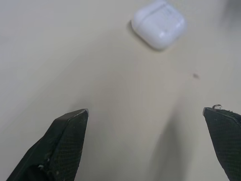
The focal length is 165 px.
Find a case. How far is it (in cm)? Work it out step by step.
Location: (158, 23)
Opposite edges: (142, 8), (175, 40)
Span in pixels = sqrt((175 - 142)^2 + (40 - 8)^2) = 46 px
True span: about 4.5 cm
Distance = focal length * true span / span in pixels = 165 * 4.5 / 46 = 16.1 cm
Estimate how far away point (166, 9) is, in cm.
16.7
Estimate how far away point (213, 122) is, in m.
0.091
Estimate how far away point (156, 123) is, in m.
0.127
